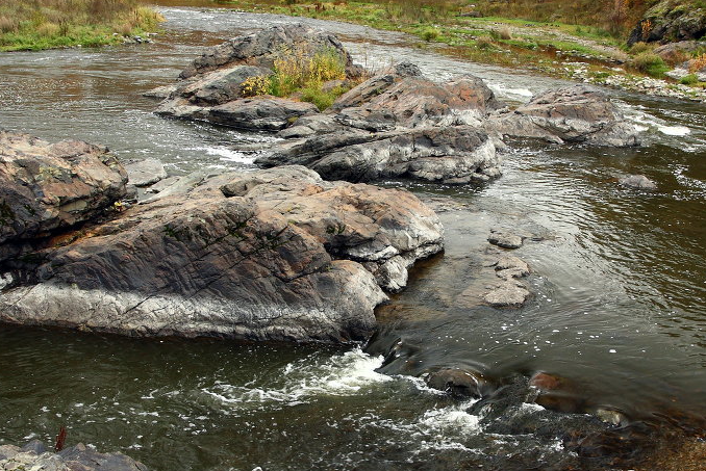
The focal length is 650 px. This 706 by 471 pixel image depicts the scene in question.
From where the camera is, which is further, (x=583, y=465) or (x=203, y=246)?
(x=203, y=246)

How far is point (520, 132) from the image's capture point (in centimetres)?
2585

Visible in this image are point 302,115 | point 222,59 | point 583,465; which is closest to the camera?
point 583,465

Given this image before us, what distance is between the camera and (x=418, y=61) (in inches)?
1565

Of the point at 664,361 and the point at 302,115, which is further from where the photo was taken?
the point at 302,115

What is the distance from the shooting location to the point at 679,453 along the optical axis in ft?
28.3

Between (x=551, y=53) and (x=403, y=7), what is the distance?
1101 inches

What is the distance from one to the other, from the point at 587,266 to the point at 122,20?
137 ft

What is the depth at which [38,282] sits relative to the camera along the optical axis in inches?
469

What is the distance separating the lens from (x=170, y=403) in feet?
31.4

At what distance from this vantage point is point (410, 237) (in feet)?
47.0

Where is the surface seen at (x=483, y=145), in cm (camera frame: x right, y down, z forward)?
(439, -304, 2182)

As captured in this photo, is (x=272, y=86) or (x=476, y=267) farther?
(x=272, y=86)

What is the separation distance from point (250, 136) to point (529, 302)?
47.8ft

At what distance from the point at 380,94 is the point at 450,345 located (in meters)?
15.4

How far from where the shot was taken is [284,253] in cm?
1200

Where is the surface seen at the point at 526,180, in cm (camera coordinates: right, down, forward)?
(566, -180, 2120)

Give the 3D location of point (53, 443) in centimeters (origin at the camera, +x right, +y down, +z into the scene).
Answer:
(-388, 270, 849)

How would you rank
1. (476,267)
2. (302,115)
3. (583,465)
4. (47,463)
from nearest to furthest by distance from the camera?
(47,463) < (583,465) < (476,267) < (302,115)

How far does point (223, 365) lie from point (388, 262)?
169 inches

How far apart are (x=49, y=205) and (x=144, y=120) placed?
13.5m

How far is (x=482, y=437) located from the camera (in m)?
8.98

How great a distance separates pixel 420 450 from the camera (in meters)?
8.66
